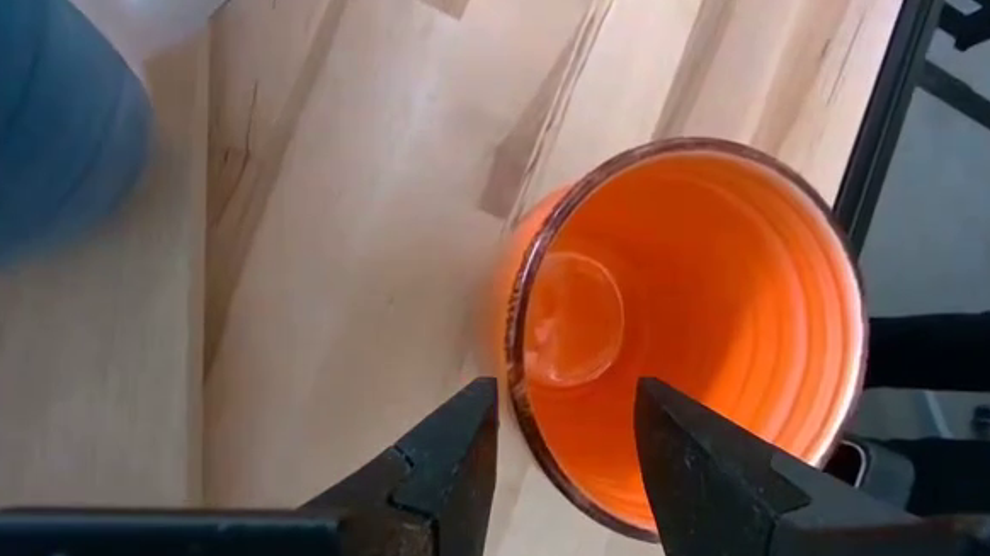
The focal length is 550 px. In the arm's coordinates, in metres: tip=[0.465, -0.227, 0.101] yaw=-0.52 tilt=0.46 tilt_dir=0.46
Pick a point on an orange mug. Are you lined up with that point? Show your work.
Orange mug: at (677, 274)
Going straight down, the gripper lands at: (479, 364)
Offset right in the picture ≈ 0.055 m
Offset up in the picture ≈ 0.031 m
Picture right, in the arm's axes = (cos(yaw), sin(yaw)) = (cos(-0.52), sin(-0.52)) = (0.868, -0.497)
Picture up, in the arm's axes = (-sin(yaw), cos(yaw)) = (0.497, 0.868)
Move = offset right × picture right + offset up × picture up = 0.055 × (0.868, -0.497) + 0.031 × (0.497, 0.868) = (0.063, 0.000) m
Goal = tip + move = (0.465, -0.227) + (0.063, 0.000) = (0.528, -0.227) m
Distance to move = √(0.063² + 0.000²) = 0.063 m
Lined up (within 0.02 m)? 0.063 ≥ 0.02, so no
